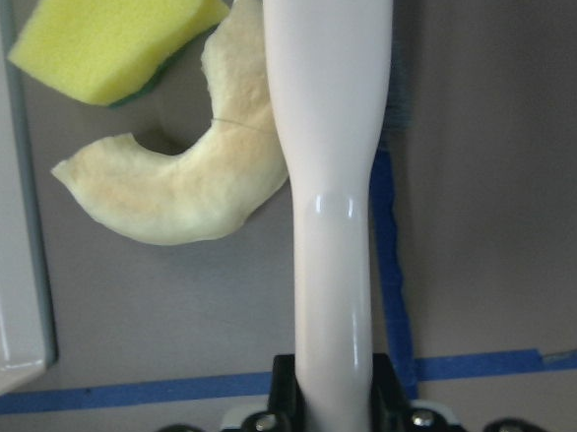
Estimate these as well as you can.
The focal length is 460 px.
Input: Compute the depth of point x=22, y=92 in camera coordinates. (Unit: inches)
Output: 7.8 in.
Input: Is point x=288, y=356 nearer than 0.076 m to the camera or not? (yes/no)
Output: No.
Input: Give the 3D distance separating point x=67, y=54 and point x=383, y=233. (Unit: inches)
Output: 5.4 in.
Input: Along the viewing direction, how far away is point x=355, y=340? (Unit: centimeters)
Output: 13.7 cm.
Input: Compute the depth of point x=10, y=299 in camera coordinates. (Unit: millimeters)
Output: 203 mm.
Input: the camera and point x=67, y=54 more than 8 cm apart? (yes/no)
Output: Yes.
